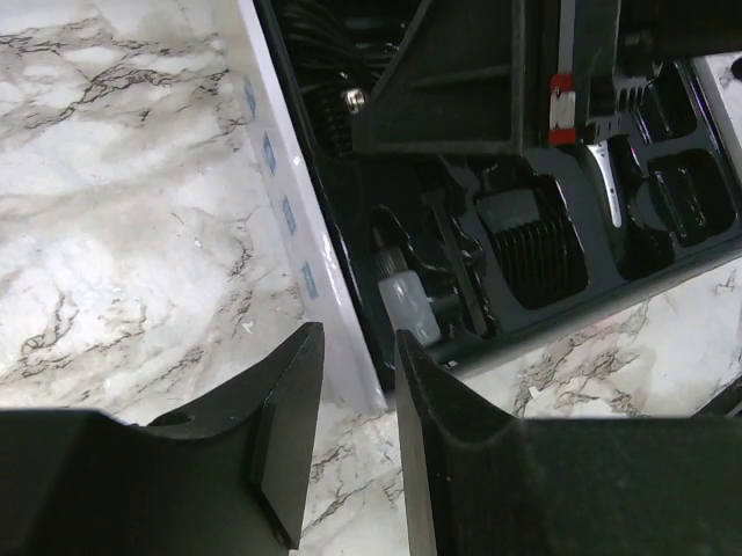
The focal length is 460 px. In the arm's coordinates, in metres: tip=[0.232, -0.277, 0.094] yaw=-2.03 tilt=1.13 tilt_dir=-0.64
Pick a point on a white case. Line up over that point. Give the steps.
White case: pixel (282, 209)
Going straight down, the gripper lands at: (304, 355)
Error right in the image ~ -0.017 m
Error up in the image ~ 0.064 m
Image right, in the arm's axes = (cos(yaw), sin(yaw)) = (cos(-2.03), sin(-2.03)) = (-0.443, -0.896)
Image up, in the arm's axes = (-sin(yaw), cos(yaw)) = (0.896, -0.443)
Move = error right * image right + error up * image up = -0.017 * (-0.443, -0.896) + 0.064 * (0.896, -0.443) = (0.065, -0.013) m
New position = tip + move = (0.232, -0.277) + (0.065, -0.013) = (0.297, -0.290) m
Length of the move = sqrt(0.065**2 + (-0.013)**2) = 0.066 m
Already lined up (within 0.02 m)? 0.066 >= 0.02, so no
